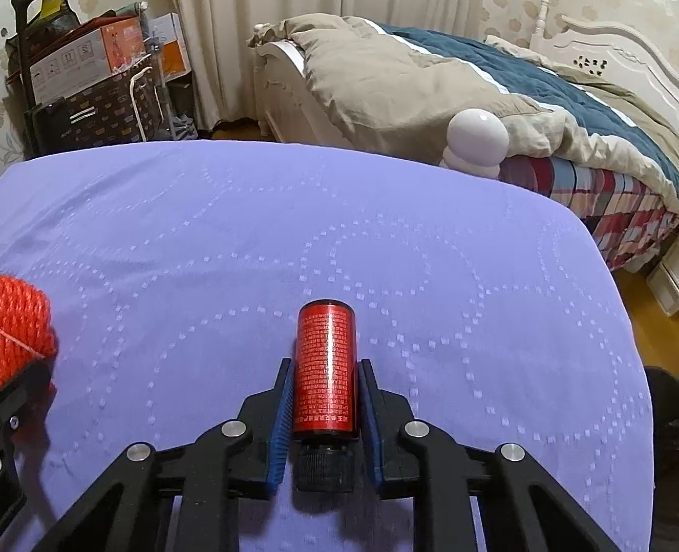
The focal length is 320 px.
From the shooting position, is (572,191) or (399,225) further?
(572,191)

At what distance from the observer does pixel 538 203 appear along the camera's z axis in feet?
0.73

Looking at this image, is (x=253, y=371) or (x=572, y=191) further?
(x=572, y=191)

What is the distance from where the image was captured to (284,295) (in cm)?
15.0

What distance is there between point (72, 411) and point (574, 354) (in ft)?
0.84

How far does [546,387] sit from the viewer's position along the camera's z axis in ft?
0.39

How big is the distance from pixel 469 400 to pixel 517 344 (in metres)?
0.04

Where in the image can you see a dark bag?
(675, 453)

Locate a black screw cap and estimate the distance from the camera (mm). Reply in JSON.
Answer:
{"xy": [324, 468], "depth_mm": 89}

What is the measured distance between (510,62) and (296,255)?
3.936 feet

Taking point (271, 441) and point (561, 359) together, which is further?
point (561, 359)

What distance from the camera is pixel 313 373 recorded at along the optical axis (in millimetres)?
105

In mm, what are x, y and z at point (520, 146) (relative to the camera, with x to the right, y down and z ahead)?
(203, -146, 290)

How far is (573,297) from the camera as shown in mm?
157

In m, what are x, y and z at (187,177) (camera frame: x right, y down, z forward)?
(-0.118, -0.078, 0.219)

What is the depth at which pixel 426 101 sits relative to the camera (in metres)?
0.31

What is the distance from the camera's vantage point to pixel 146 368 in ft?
0.39

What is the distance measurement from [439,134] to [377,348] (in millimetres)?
247

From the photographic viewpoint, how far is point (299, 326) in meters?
0.12
